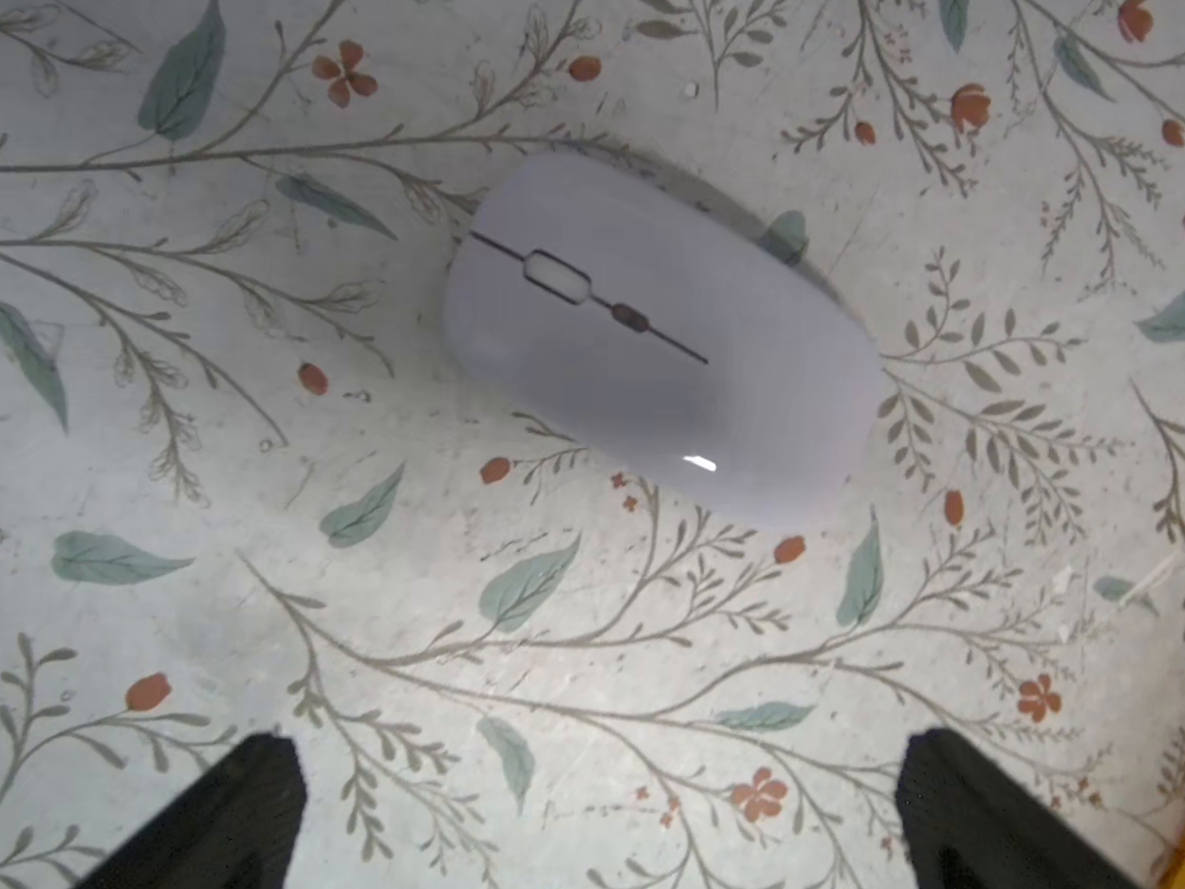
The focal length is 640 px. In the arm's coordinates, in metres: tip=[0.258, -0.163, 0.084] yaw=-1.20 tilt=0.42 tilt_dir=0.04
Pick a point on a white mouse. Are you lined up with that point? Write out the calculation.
White mouse: at (634, 321)
Where the gripper would land: (553, 581)
Offset right in the picture: about 0.017 m
Offset up in the picture: about 0.062 m
Picture right, in the arm's axes = (cos(yaw), sin(yaw)) = (cos(-1.20), sin(-1.20)) = (0.362, -0.932)
Picture up, in the arm's axes = (-sin(yaw), cos(yaw)) = (0.932, 0.362)
Move = offset right * picture right + offset up * picture up = 0.017 * (0.362, -0.932) + 0.062 * (0.932, 0.362) = (0.064, 0.007) m
New position = tip + move = (0.258, -0.163) + (0.064, 0.007) = (0.322, -0.156) m
Distance to move = sqrt(0.064^2 + 0.007^2) = 0.064 m
Lined up (within 0.02 m)? 0.064 >= 0.02, so no
